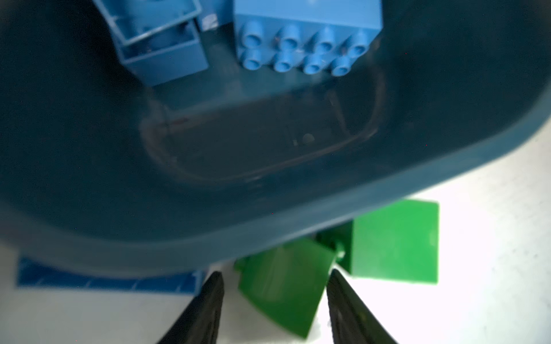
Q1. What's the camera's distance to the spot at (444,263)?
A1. 11.3 cm.

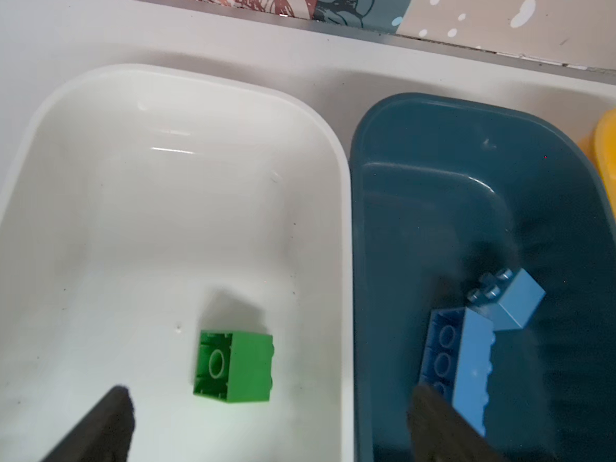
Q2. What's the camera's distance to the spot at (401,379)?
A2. 23.5 cm.

